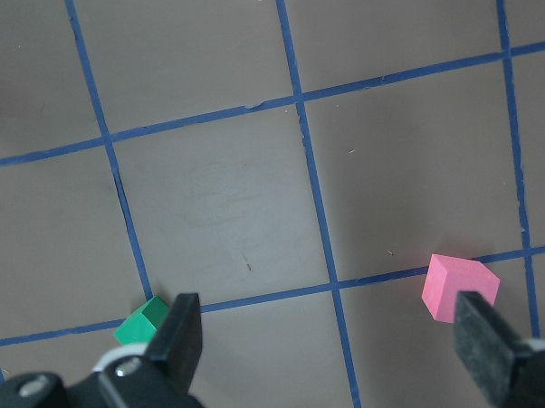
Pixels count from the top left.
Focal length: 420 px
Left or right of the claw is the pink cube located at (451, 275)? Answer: Right.
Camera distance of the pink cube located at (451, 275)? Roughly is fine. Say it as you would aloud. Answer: Eighteen inches.
